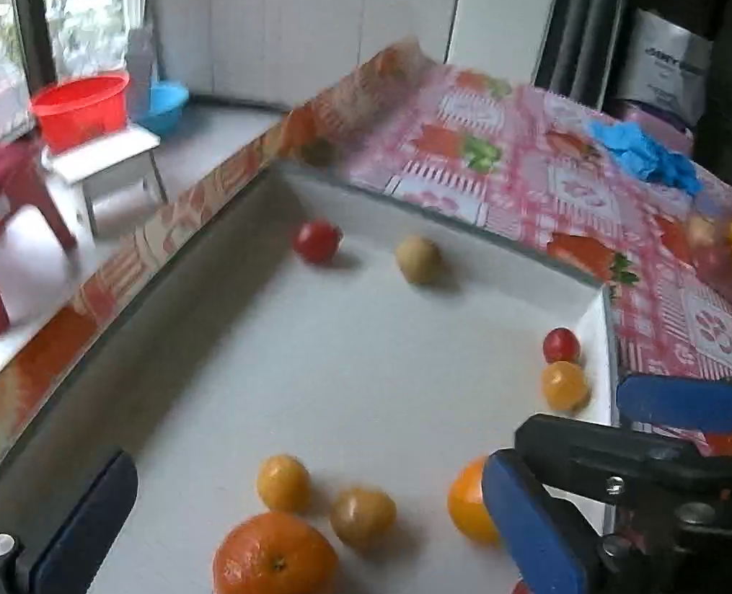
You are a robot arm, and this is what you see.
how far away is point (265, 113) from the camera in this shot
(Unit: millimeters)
~1632 millimeters.

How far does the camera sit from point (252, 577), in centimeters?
~10.3 centimeters.

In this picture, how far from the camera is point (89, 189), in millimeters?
~976 millimeters.

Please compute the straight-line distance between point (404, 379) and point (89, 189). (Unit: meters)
~1.115 meters.

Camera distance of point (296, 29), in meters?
~1.341 meters.

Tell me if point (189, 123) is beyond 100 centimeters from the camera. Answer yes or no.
Yes.

